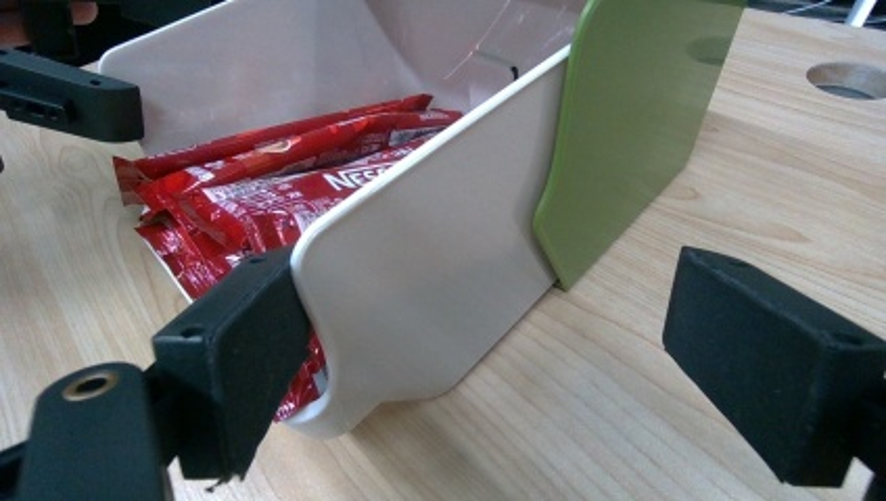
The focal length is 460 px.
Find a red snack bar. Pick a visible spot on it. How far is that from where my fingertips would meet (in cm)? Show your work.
Where the fingertips would meet: pixel (478, 276), depth ≈ 11.2 cm
Red snack bar: pixel (356, 138), depth ≈ 20.0 cm
Ahead = object depth − fingertip depth = 20.0 − 11.2 = 8.8 cm
Right of the fingertips ≈ -4.7 cm
Down from the fingertips ≈ -5.6 cm
Straight-line distance = √(ahead² + right² + down²) = √(8.8² + (-4.7)² + (-5.6)²) = 11.4 cm
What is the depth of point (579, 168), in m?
0.147
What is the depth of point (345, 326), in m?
0.095
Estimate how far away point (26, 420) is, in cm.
19.0
